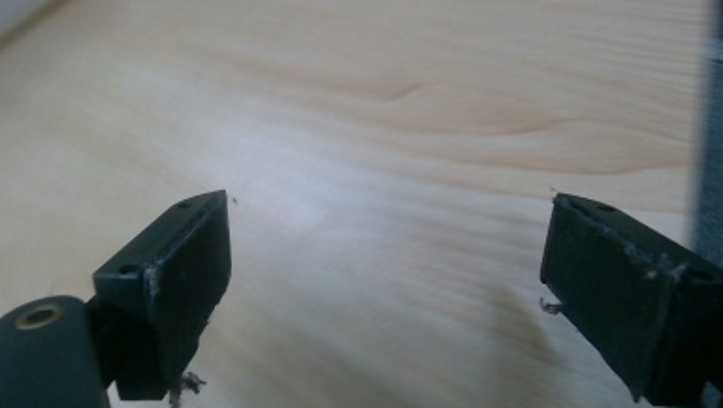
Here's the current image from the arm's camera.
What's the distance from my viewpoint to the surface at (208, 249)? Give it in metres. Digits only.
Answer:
0.084
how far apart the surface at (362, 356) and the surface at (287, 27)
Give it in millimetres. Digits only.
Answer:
157
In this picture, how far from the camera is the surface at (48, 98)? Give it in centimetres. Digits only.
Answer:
18.6
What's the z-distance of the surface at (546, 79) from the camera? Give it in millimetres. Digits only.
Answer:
161
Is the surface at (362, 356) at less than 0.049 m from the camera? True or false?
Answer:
false
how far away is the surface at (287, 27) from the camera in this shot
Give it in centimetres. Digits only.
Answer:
19.6
